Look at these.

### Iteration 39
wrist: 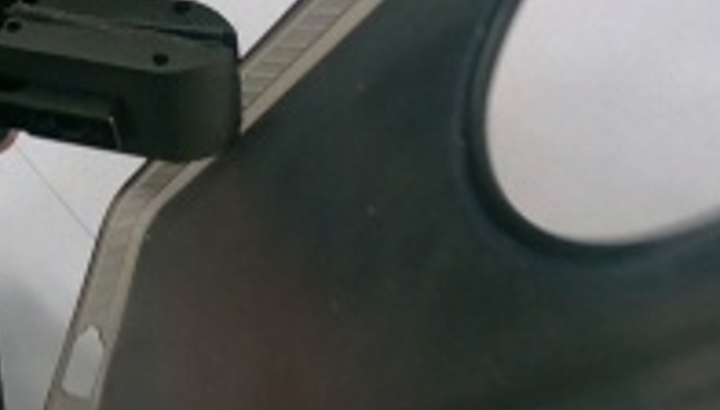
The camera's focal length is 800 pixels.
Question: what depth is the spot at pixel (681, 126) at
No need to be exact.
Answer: 26 cm

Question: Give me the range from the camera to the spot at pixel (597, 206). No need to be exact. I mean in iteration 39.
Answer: 26 cm

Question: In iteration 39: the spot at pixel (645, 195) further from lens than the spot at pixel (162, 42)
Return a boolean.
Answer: true


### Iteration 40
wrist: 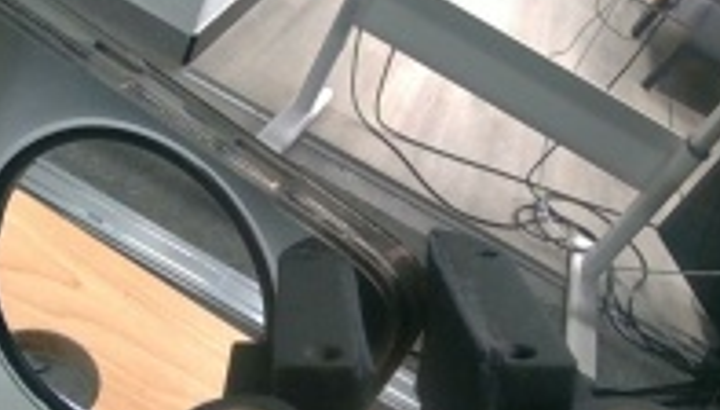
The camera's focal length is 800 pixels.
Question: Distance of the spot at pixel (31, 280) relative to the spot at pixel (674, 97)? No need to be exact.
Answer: 301 cm


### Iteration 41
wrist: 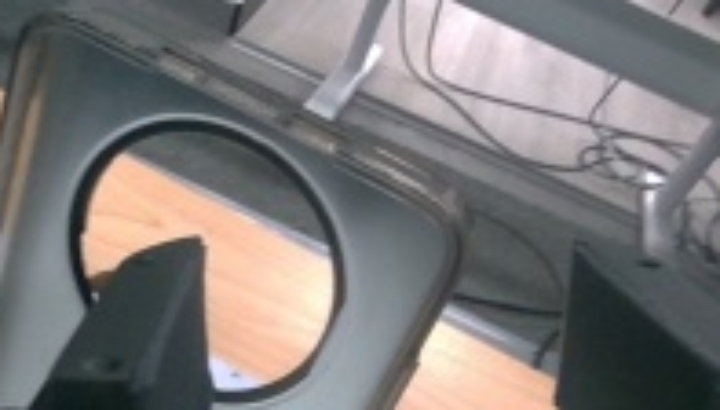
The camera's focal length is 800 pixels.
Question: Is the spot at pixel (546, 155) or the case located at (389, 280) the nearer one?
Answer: the case located at (389, 280)

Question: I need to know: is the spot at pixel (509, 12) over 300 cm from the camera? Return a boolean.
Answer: false

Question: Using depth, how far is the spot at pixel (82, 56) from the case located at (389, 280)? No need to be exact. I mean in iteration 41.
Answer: 6 cm

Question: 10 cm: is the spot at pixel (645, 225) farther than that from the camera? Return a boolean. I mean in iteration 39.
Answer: true


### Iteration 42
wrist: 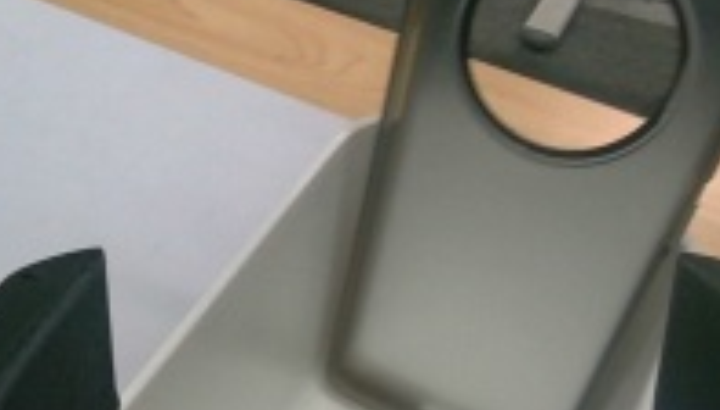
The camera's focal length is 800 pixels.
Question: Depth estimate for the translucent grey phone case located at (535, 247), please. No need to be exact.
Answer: 22 cm

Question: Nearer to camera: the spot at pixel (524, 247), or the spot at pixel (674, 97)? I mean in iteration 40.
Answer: the spot at pixel (524, 247)

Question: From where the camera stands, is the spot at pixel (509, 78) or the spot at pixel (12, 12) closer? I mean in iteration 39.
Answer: the spot at pixel (12, 12)

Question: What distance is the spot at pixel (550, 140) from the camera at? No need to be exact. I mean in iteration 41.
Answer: 187 cm

